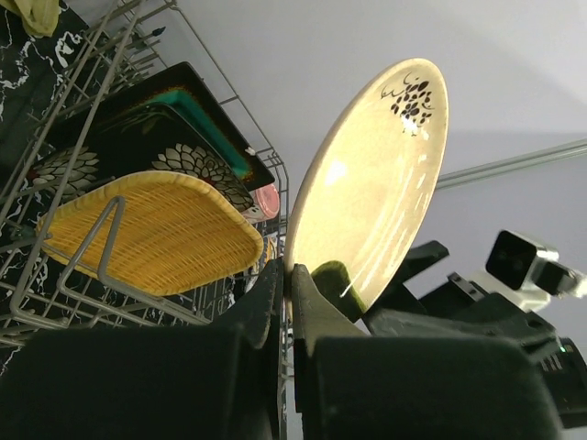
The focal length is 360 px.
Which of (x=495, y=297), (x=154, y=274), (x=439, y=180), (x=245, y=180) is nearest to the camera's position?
(x=495, y=297)

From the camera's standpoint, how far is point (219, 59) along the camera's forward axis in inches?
25.17

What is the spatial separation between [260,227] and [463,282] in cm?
72.0

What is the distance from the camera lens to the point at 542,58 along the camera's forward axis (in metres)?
0.677

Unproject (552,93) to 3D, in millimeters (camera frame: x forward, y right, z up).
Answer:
(753, 549, 278)

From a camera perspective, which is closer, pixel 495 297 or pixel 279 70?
pixel 495 297

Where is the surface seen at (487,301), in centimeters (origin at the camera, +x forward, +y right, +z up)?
(26.8, 14.5, -5.9)

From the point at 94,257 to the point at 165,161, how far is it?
0.438 ft

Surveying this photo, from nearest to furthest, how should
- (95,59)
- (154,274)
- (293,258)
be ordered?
1. (293,258)
2. (154,274)
3. (95,59)

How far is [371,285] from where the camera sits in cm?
22.7

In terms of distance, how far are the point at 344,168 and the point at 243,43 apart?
21.32 inches

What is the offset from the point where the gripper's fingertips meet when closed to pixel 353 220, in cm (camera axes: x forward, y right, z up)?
(4.3, 3.3, 2.1)

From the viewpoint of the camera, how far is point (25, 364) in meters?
0.032

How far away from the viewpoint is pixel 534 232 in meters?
0.878

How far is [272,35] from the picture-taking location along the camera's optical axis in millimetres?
604

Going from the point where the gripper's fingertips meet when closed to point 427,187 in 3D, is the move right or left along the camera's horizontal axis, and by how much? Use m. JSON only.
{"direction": "right", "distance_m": 0.079}

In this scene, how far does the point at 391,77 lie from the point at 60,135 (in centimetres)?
40.2

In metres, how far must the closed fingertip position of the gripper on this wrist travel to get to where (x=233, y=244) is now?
0.284

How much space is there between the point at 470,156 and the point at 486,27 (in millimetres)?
379

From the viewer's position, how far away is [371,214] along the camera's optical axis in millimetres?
201

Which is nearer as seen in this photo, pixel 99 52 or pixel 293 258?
pixel 293 258

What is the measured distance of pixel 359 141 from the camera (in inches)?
6.64

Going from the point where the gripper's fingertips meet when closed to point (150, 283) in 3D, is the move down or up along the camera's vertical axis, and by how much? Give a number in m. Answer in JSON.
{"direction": "down", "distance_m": 0.059}

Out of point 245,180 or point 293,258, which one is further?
point 245,180

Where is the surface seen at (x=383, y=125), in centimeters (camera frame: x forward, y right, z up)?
(17.4, 4.3, 4.8)

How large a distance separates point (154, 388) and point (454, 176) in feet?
3.527

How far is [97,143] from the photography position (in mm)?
375
